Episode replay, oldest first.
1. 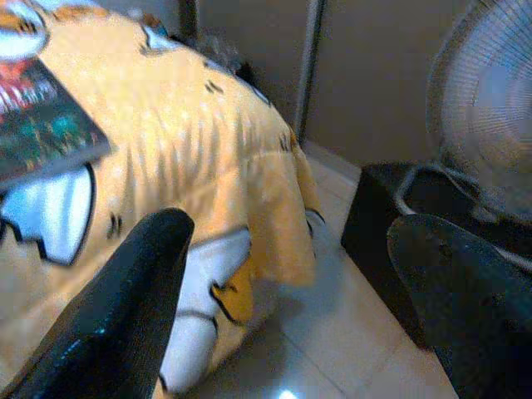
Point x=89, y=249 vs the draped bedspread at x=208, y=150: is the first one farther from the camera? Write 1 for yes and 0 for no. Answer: 0
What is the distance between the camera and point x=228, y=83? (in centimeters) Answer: It's roughly 49 centimetres from the lens.
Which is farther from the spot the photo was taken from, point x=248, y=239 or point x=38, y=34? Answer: Point x=38, y=34 is the farther one.
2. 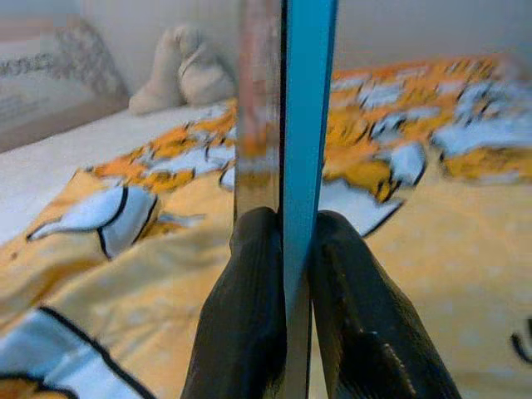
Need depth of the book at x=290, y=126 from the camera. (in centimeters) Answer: 7 centimetres from the camera.
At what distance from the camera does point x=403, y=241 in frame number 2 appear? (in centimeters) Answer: I'd estimate 31 centimetres.
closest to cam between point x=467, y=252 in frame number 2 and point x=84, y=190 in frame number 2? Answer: I'd say point x=467, y=252 in frame number 2.
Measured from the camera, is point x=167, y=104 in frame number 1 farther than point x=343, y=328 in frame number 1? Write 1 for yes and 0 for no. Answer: 0
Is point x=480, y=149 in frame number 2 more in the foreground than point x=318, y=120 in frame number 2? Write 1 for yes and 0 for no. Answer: 0
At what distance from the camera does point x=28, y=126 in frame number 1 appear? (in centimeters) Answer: Point x=28, y=126 in frame number 1 sits about 35 centimetres away.
